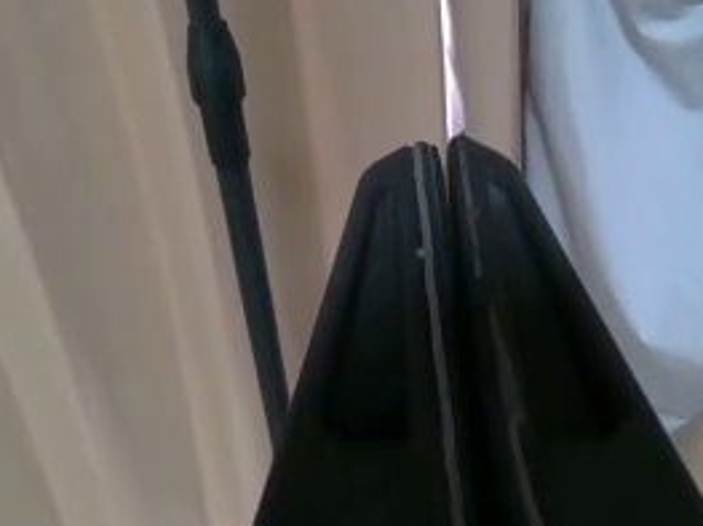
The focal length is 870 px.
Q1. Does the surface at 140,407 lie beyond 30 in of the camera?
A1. yep

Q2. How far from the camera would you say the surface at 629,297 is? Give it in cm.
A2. 73.1 cm

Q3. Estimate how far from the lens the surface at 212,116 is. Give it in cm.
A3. 57.6 cm

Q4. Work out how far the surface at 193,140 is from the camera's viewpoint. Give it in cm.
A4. 78.4 cm

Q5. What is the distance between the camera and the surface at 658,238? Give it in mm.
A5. 706 mm

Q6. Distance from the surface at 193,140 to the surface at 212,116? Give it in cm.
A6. 21.4 cm

